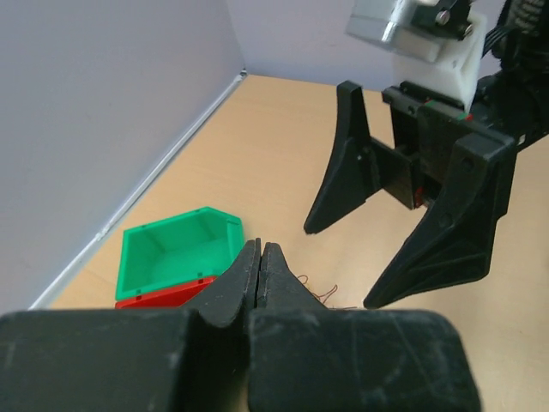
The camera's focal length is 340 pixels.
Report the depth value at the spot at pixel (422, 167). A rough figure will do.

0.23 metres.

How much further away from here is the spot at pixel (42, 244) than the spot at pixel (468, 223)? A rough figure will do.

0.37 metres.

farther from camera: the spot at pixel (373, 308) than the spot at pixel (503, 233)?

No.

